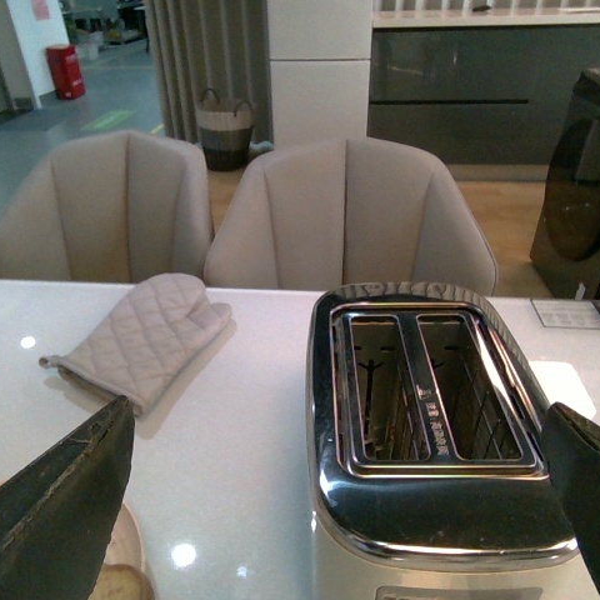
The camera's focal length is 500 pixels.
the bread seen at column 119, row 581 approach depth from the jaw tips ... 14 cm
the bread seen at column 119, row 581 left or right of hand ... left
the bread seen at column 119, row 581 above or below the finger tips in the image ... below
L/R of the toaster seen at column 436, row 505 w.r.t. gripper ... right
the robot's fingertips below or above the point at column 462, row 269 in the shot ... below
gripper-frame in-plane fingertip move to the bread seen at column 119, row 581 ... left: 14 cm and down: 29 cm
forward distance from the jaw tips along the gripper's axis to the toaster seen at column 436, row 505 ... 10 cm
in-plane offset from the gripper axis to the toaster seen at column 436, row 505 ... right: 6 cm and down: 15 cm
